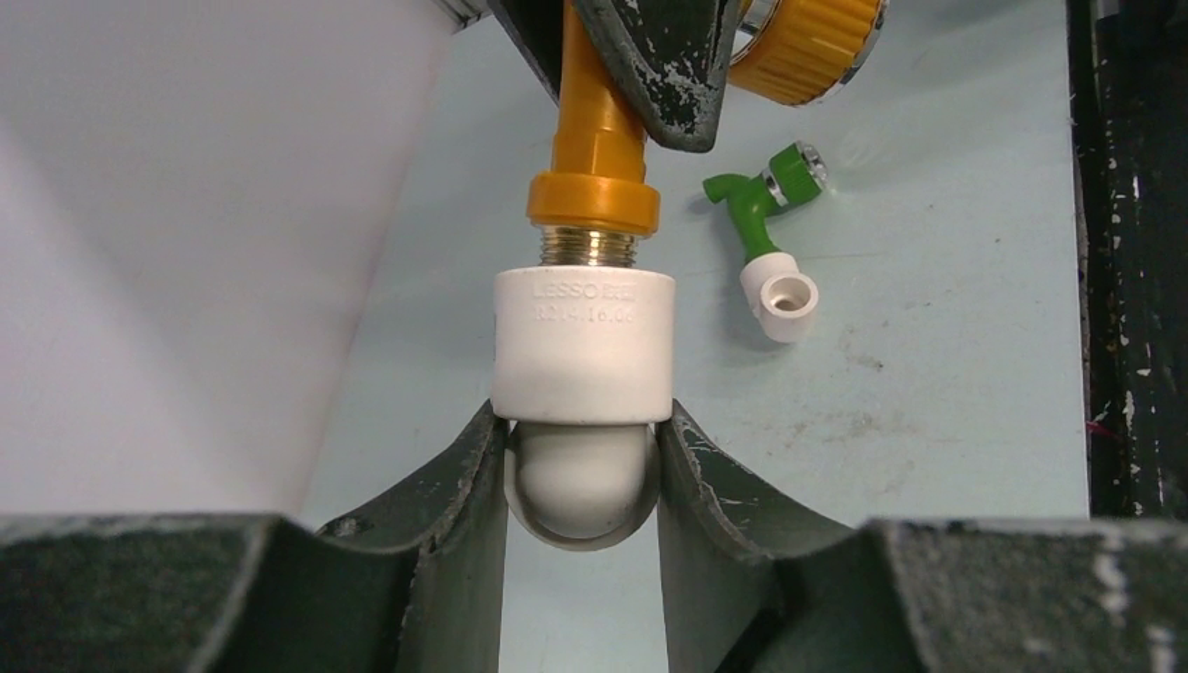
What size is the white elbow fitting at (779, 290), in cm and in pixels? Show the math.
Real size ≈ 5.8 cm
Endpoints: (759, 257), (806, 335)
Size in the image = √((806 - 759)² + (335 - 257)²) = 91 px
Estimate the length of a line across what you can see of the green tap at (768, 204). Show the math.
Real size ≈ 6.5 cm
Endpoints: (731, 220), (823, 182)
Size in the image = √((823 - 731)² + (220 - 182)²) = 100 px
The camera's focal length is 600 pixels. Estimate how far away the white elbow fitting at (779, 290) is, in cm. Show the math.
Depth = focal length · real size / size in the image = 600 · 5.8 / 91 = 38.2 cm
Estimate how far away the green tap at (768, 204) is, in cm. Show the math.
Depth = focal length · real size / size in the image = 600 · 6.5 / 100 = 39.0 cm
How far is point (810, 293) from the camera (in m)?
0.36
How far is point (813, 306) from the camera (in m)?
0.35
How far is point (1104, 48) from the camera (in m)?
0.34
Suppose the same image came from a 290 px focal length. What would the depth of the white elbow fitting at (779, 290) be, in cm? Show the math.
Depth = focal length · real size / size in the image = 290 · 5.8 / 91 = 18.5 cm
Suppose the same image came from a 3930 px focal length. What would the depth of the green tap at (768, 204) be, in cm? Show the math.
Depth = focal length · real size / size in the image = 3930 · 6.5 / 100 = 255.4 cm
